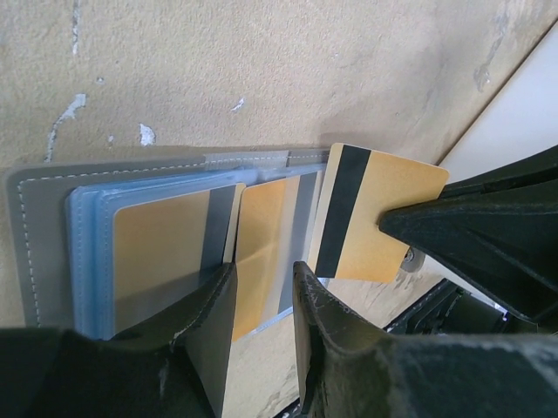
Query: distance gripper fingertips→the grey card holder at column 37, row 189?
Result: approx. 87 mm
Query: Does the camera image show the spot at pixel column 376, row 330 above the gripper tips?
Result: no
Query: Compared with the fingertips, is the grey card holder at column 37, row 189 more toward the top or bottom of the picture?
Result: top
